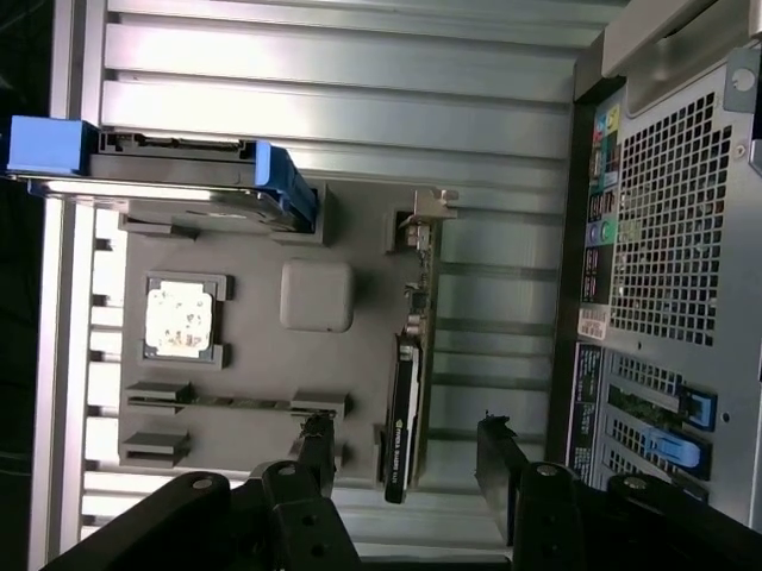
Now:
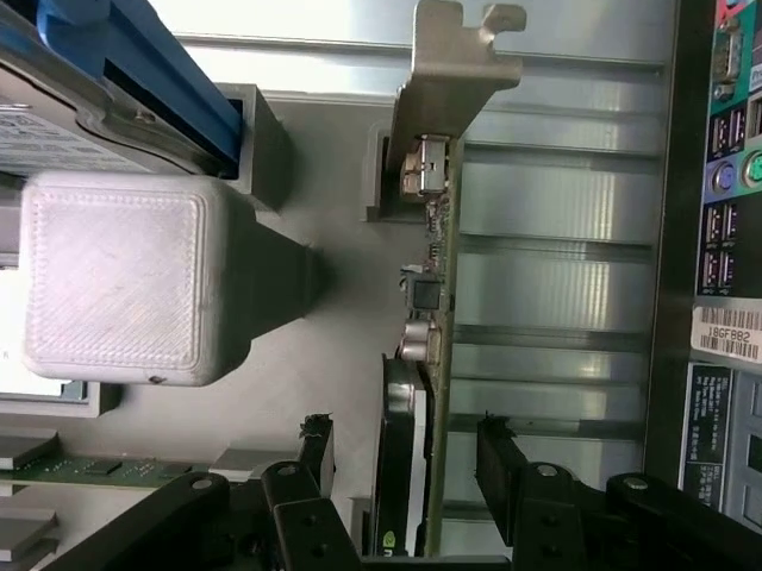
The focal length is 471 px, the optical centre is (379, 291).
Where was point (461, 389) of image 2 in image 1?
[440, 358]
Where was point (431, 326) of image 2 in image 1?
[421, 316]
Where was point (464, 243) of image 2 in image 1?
[443, 267]
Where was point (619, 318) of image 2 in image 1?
[537, 314]
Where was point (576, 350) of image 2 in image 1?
[511, 334]
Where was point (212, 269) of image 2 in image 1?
[348, 293]
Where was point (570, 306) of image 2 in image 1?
[508, 307]
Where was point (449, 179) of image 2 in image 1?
[431, 244]
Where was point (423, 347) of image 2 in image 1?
[417, 327]
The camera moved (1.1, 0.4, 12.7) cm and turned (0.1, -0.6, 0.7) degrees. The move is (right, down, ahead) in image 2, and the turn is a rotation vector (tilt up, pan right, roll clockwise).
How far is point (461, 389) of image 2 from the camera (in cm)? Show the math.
Match in image 1: (440, 358)
Lens distortion: small
Corrected for the turn = (440, 358) rotated by (-0.1, 0.6, -0.7) degrees = (446, 358)
Disparity in y = 358 - 389 = -31 px
Pixels from centre = 358 - 291 = 67 px
Depth = (focal length × move down - pixels from centre × move ahead) / disparity = (471 × 0.4 - 67 × 12.7) / (-31) = (188.4 - 850.9) / (-31) = -662.5 / (-31) = 21.4 cm
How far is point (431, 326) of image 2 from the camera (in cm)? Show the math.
Match in image 1: (421, 316)
Lens distortion: small
Corrected for the turn = (421, 316) rotated by (-0.1, 0.6, -0.7) degrees = (426, 316)
Disparity in y = 316 - 326 = -10 px
Pixels from centre = 316 - 291 = 25 px
Depth = (focal length × move down - pixels from centre × move ahead) / disparity = (471 × 0.4 - 25 × 12.7) / (-10) = (188.4 - 317.5) / (-10) = -129.1 / (-10) = 12.9 cm
